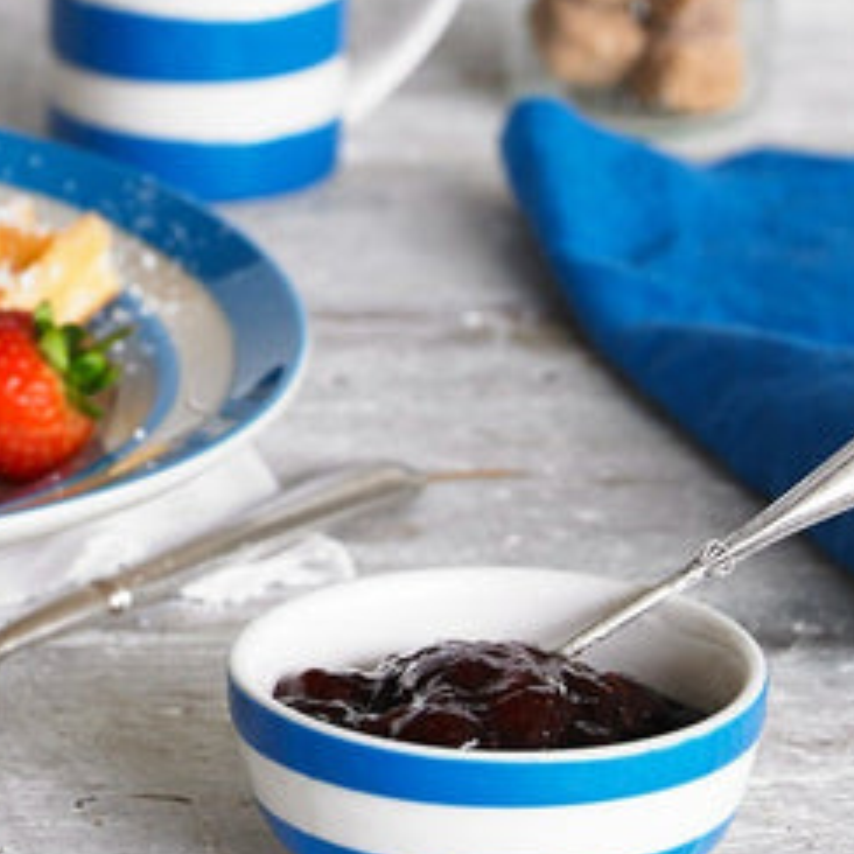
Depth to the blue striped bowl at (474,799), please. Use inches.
25.1 in
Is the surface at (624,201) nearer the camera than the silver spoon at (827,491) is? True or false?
false
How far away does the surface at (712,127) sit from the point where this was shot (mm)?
1011 mm
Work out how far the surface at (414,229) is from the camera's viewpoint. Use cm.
94.9 cm
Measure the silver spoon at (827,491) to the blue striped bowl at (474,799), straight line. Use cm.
9.4 cm
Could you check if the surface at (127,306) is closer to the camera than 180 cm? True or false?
true
